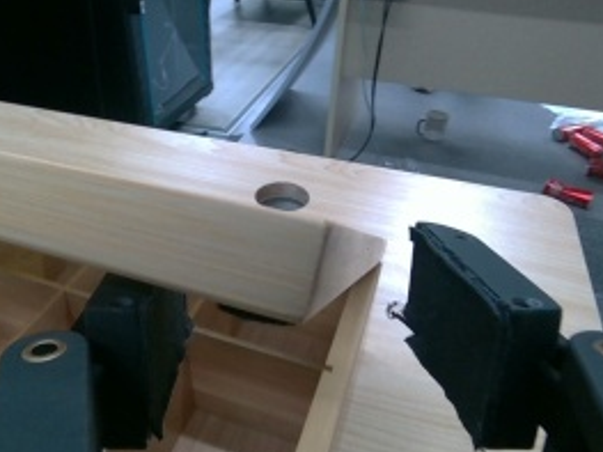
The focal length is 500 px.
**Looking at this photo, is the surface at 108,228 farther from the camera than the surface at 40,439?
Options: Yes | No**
Yes

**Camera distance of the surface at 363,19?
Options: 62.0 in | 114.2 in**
62.0 in

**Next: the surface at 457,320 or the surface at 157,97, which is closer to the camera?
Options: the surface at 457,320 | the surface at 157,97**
the surface at 457,320

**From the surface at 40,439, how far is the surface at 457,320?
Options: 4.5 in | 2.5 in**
2.5 in

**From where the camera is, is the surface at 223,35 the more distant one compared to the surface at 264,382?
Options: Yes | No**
Yes

